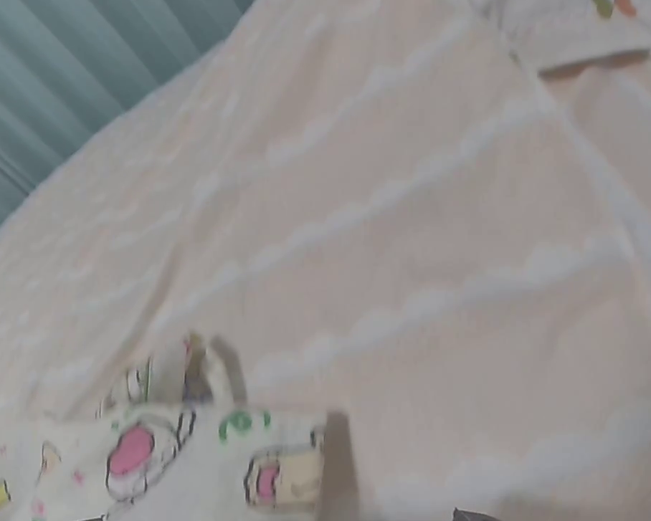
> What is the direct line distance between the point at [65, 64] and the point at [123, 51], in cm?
24.8
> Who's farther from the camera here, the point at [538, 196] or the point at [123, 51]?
point at [123, 51]
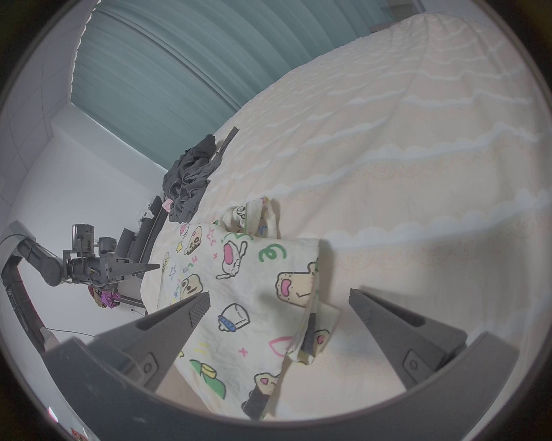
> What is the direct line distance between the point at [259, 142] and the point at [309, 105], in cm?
14.8
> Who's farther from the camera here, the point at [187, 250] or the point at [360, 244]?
point at [187, 250]
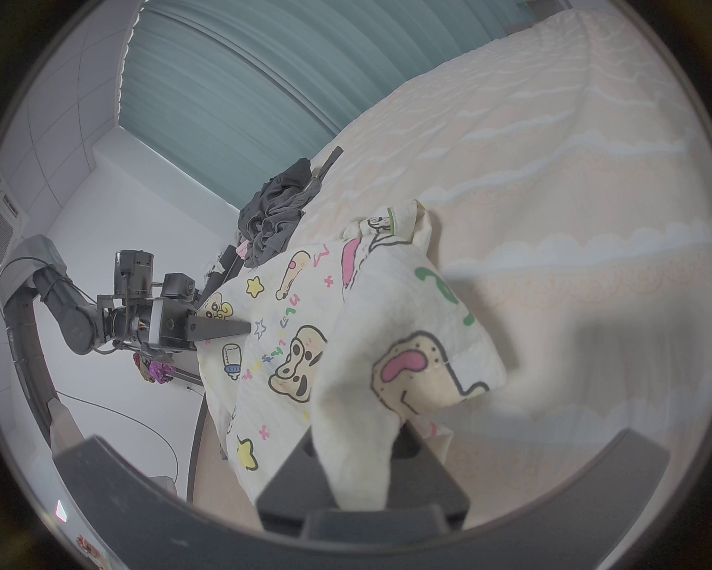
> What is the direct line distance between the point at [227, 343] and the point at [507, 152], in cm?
32.2
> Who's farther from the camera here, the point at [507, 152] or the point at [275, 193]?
point at [275, 193]
